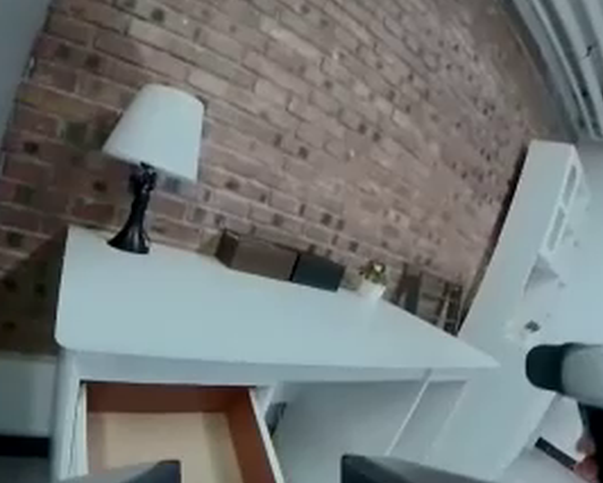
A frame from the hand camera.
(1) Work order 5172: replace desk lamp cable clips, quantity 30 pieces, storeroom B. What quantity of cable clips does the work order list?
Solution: The work order lists 30 pieces.
(2) Where along the depth axis is the point at (277, 64), counting from the camera?
Solution: Approximately 1000 millimeters.
(3) camera distance: the point seen at (230, 461) less than the point at (313, 1)? True or false?
Solution: True.
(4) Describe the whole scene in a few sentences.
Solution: A white desk with an open, empty drawer stands against a brick wall, seen at a tilt. On the desk are a lamp with a white shade and black base, two dark box-like objects and a small plant in a white pot. A tall white shelving unit stands to the right.
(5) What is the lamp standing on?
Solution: The white desk
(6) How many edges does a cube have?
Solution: A cube has twelve edges.
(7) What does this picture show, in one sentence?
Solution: It shows a tilted view of a white desk with a lamp, dark boxes and a small potted plant in front of a brick wall.
